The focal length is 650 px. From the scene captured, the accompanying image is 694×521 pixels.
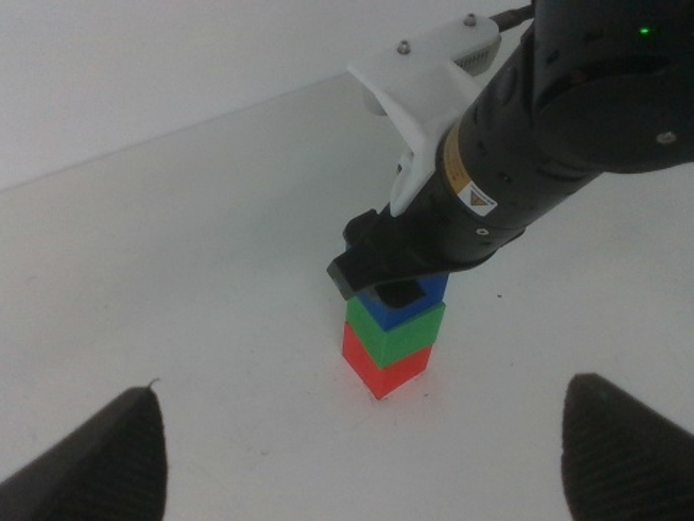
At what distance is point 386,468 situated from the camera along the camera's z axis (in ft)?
1.596

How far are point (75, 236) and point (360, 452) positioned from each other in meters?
0.330

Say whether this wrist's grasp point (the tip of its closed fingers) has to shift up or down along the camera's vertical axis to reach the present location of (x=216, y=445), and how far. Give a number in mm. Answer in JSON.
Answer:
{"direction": "down", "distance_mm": 107}

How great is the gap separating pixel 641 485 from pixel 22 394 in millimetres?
514

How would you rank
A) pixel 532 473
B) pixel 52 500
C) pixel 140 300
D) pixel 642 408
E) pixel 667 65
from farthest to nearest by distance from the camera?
pixel 140 300 → pixel 532 473 → pixel 667 65 → pixel 642 408 → pixel 52 500

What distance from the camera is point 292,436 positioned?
1.634ft

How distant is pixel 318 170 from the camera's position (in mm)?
680

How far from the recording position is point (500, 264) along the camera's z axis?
2.008ft

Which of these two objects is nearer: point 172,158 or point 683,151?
point 683,151

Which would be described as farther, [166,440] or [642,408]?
[166,440]

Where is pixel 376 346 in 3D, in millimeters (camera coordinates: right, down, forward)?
(21, 61, 465)

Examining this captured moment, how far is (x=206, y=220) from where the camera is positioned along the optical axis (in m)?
0.628

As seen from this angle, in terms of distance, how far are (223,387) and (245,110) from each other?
34.4 centimetres

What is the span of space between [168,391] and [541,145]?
0.385 m

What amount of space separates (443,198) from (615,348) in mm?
344

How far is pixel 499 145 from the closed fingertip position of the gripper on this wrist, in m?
0.152

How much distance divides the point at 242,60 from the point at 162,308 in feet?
0.963

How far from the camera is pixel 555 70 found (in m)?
0.198

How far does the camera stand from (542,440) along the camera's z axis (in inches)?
19.94

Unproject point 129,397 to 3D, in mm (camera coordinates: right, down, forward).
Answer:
(-36, 23, 110)

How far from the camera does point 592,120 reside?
19.9cm

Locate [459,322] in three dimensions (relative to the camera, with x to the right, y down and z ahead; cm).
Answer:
(9.7, 5.3, 56.9)

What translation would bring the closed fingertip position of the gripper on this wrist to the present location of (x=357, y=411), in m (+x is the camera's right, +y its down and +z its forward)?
(0.005, 0.087, 0.394)

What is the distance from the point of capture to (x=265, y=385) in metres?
0.523

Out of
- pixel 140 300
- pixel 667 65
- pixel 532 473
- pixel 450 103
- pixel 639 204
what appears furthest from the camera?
pixel 639 204

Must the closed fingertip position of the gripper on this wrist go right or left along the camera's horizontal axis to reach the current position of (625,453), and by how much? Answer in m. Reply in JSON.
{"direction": "right", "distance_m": 0.038}

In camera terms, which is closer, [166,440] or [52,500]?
[52,500]
